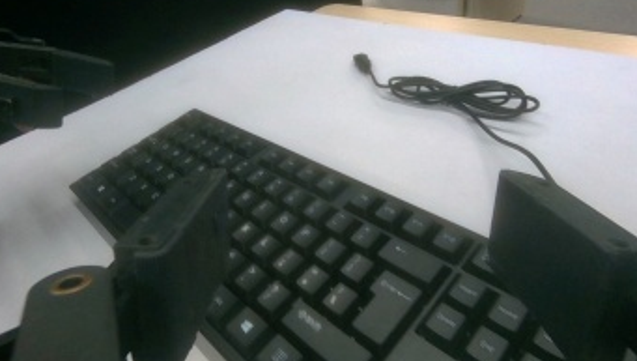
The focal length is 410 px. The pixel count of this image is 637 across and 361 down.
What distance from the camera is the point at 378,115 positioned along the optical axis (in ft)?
1.173

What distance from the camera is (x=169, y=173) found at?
30.9cm

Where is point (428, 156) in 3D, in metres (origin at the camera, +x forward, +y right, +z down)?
(0.301, 0.082, -0.018)

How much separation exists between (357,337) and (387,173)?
0.452ft

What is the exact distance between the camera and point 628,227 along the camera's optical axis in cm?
22.0

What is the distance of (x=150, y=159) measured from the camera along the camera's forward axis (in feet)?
1.080

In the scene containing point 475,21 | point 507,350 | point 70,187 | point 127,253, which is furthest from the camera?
point 475,21

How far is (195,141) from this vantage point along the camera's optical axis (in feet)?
1.104

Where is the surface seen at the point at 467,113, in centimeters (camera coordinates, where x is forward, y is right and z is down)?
(32.5, 12.1, -5.4)

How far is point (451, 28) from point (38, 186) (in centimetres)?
49.2

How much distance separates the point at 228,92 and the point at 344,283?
304 millimetres

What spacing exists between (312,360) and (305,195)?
104mm

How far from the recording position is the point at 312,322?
193 mm

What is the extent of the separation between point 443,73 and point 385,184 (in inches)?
6.64

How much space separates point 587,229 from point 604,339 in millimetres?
19

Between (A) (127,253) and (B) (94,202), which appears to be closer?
(A) (127,253)

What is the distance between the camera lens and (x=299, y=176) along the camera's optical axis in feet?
0.893

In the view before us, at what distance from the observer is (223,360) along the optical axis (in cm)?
20.8

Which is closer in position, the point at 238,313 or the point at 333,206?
the point at 238,313

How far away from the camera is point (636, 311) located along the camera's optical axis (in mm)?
67

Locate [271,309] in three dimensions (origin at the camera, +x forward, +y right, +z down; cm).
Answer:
(20.1, -2.3, 6.3)

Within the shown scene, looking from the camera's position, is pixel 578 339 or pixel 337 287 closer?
pixel 578 339

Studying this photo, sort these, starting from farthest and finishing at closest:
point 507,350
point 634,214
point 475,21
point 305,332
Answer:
point 475,21 → point 634,214 → point 305,332 → point 507,350
